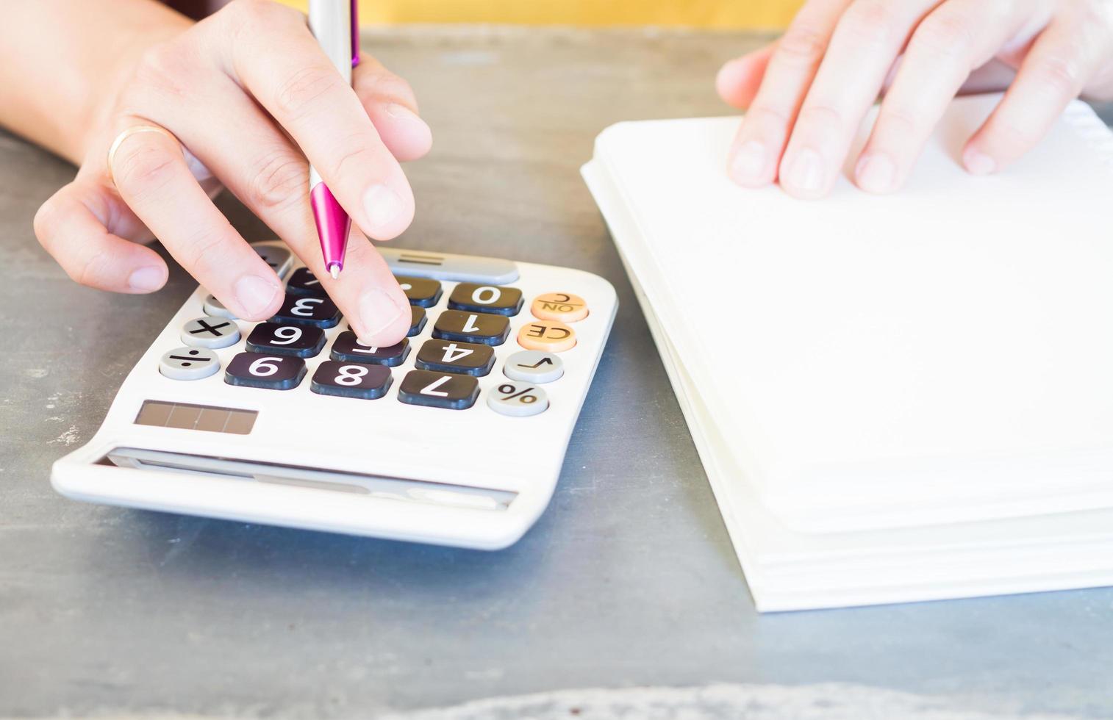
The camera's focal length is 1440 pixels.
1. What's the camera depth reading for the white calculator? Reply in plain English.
It's about 36.4 cm away.
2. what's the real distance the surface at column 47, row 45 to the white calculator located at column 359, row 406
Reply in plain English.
~23.1 cm
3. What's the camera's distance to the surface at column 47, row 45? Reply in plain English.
Maybe 51.0 cm.
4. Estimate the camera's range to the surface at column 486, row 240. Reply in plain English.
48.8 cm.
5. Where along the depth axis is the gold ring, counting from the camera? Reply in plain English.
It's about 41.2 cm away.
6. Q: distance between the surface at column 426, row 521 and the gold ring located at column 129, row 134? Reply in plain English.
16.3 cm or so.
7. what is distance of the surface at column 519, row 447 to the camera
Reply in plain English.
35.2 cm.
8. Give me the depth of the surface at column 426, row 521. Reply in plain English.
Looks like 32.4 cm.
